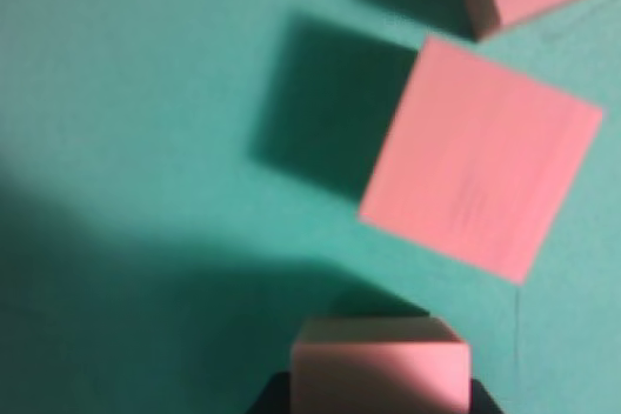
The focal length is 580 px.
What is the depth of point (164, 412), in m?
0.137
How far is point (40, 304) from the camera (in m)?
0.131
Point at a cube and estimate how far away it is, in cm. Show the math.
Pixel: (485, 148)
Edges: (441, 251), (516, 72)
Size in pixels = sqrt((516 - 441)**2 + (251 - 72)**2) = 194 px
True size ~ 3.1 cm
Distance = focal length * true size / size in pixels = 580 * 3.1 / 194 = 9.3 cm
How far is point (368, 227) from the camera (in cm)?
12.6
